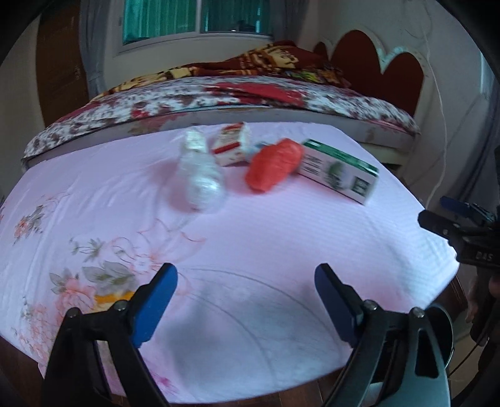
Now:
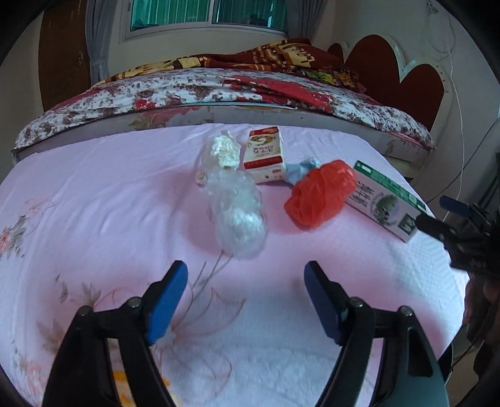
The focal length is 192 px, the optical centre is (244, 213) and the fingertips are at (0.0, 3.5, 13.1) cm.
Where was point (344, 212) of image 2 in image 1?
[297, 181]
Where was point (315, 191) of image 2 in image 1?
[263, 163]
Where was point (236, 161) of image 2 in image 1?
[201, 145]
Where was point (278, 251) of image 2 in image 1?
[236, 209]
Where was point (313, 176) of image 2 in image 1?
[263, 152]
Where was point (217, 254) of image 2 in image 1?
[188, 211]
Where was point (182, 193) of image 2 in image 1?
[168, 175]
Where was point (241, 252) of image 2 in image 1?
[205, 208]
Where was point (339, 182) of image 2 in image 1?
[284, 155]
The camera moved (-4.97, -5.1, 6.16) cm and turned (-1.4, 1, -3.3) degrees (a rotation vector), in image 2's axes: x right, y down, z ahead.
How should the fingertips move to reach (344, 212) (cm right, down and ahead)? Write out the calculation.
Match in image 1: (297, 181)
Lens distortion: too large to triangulate
Estimated depth ≈ 23.2 cm
Right of the camera ≈ 13.3 cm
Down from the camera ≈ -0.2 cm
From the fingertips = (right, down, depth) − fingertips = (13.3, -0.2, 23.2) − (0.0, 3.5, 13.1) = (13.3, -3.7, 10.1) cm
Is that point where the fingertips would close? no
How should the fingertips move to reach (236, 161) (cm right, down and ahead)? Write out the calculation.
Match in image 1: (201, 145)
Lens distortion: too large to triangulate
Estimated depth ≈ 18.1 cm
Right of the camera ≈ -0.8 cm
Down from the camera ≈ -5.1 cm
From the fingertips = (right, down, depth) − fingertips = (-0.8, -5.1, 18.1) − (0.0, 3.5, 13.1) = (-0.8, -8.6, 5.0) cm
Is that point where the fingertips would close? no
